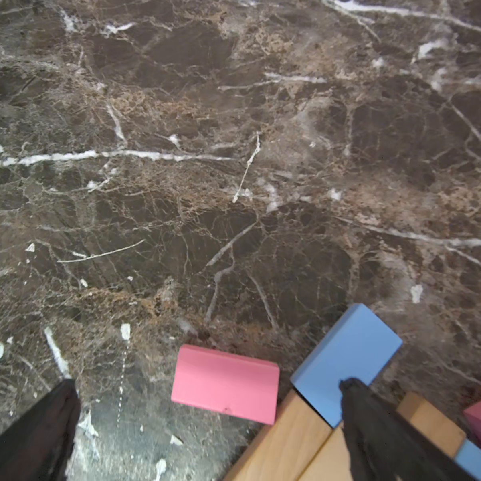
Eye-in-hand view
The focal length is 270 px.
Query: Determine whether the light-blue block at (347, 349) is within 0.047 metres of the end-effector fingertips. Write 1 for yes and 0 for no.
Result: 0
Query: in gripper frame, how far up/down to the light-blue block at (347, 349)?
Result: down 0.034 metres
